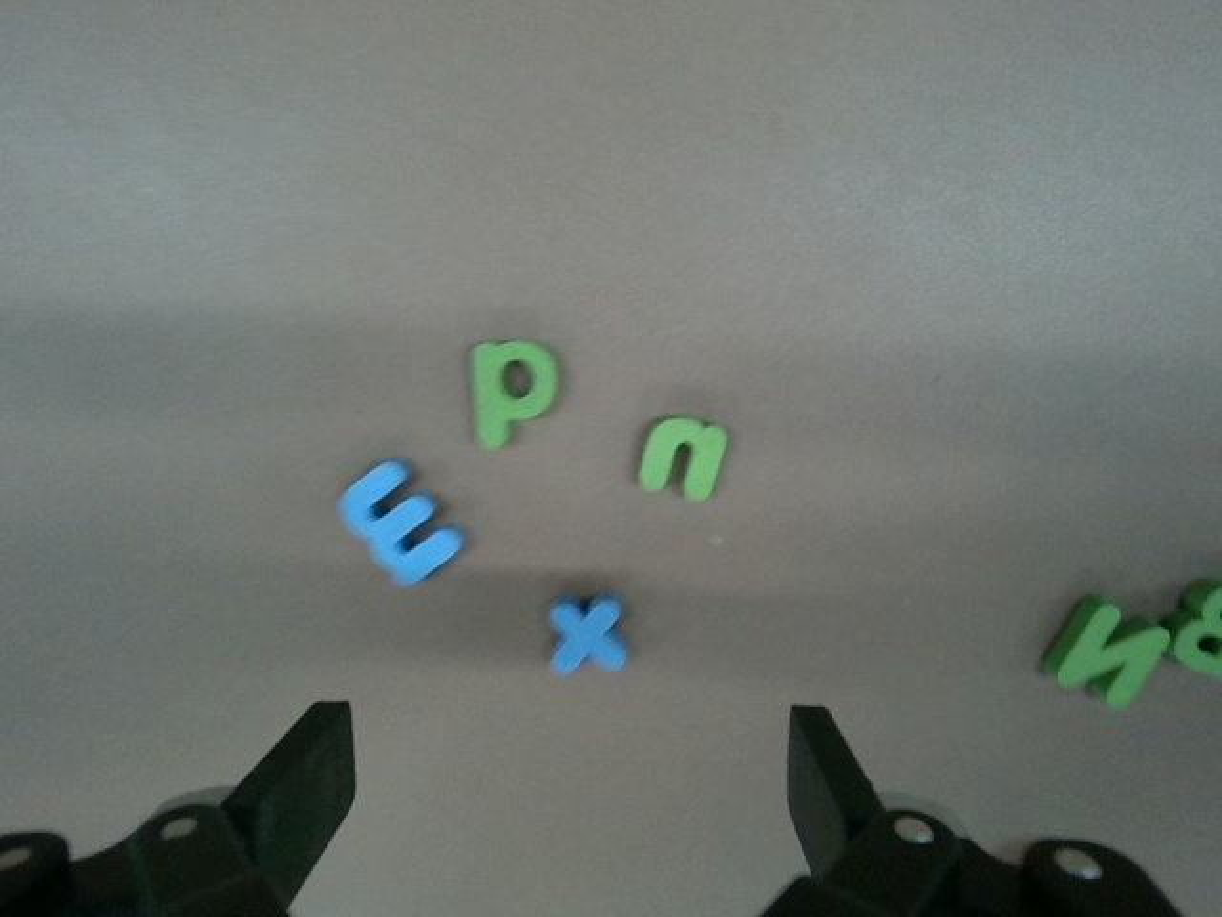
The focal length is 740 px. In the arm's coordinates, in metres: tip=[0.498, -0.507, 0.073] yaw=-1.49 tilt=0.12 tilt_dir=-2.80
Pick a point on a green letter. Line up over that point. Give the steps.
Green letter: pixel (499, 409)
Where the gripper would land: (577, 611)
Offset right in the picture ~ -0.022 m
Offset up in the picture ~ 0.066 m
Picture right, in the arm's axes = (cos(yaw), sin(yaw)) = (cos(-1.49), sin(-1.49)) = (0.081, -0.997)
Picture up, in the arm's axes = (-sin(yaw), cos(yaw)) = (0.997, 0.081)
Move = offset right * picture right + offset up * picture up = -0.022 * (0.081, -0.997) + 0.066 * (0.997, 0.081) = (0.064, 0.027) m
Target = tip + move = (0.498, -0.507) + (0.064, 0.027) = (0.562, -0.480) m
Length of the move = sqrt(0.064**2 + 0.027**2) = 0.069 m
Lined up to begin with (within 0.02 m)? 0.069 >= 0.02, so no
